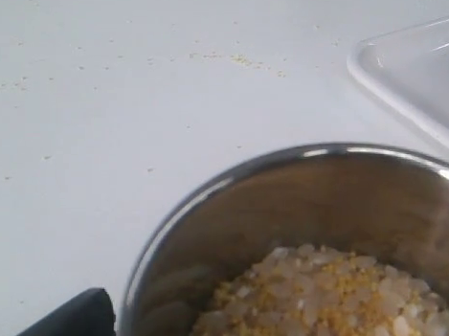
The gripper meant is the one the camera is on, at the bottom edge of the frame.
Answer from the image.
I need the approach-axis distance from the fingertips to the white tray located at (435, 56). (in cm) A rough figure will do.
roughly 18 centimeters

How much do the fingers need to go left or right to get in line with the white tray in cm? A rough figure will do.
right: 8 centimeters

Looking through the gripper camera, what's the vertical distance between the gripper's aim line and the white tray in cm? A rough figure will do.
up: 5 centimeters

